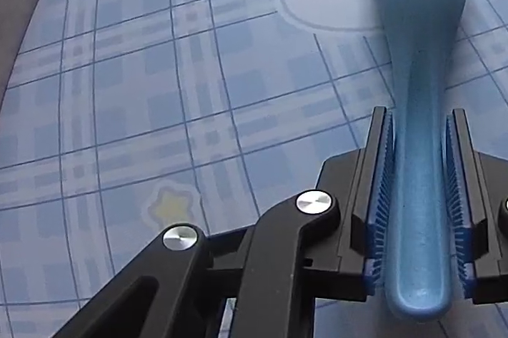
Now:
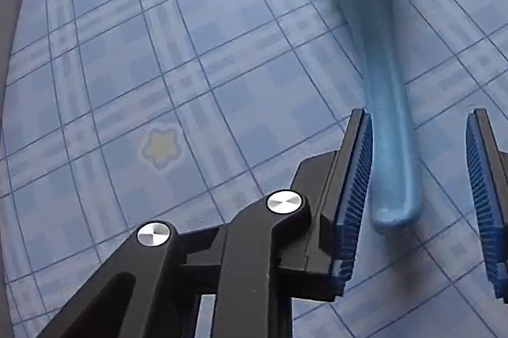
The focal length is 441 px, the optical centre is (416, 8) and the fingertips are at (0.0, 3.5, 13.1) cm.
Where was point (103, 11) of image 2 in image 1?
[129, 28]
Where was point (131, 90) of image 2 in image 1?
[146, 132]
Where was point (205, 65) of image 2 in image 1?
[238, 123]
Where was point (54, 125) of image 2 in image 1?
[52, 150]
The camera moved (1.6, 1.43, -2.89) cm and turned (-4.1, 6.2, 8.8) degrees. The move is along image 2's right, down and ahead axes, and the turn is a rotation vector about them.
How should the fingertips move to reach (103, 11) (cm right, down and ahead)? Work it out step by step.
In image 1: (129, 28)
Lens distortion: too large to triangulate
Estimated depth: about 15.9 cm
Right of the camera: about -13.8 cm
Down from the camera: about 0.2 cm
Offset = (right, down, depth) - fingertips = (-13.8, 0.2, 15.9) - (0.0, 3.5, 13.1) = (-13.8, -3.3, 2.8) cm
Between the fingers? no
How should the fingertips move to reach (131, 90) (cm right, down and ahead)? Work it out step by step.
In image 1: (146, 132)
Lens distortion: too large to triangulate
Estimated depth: about 14.0 cm
Right of the camera: about -10.8 cm
Down from the camera: about 3.1 cm
Offset = (right, down, depth) - fingertips = (-10.8, 3.1, 14.0) - (0.0, 3.5, 13.1) = (-10.8, -0.4, 0.9) cm
Between the fingers? no
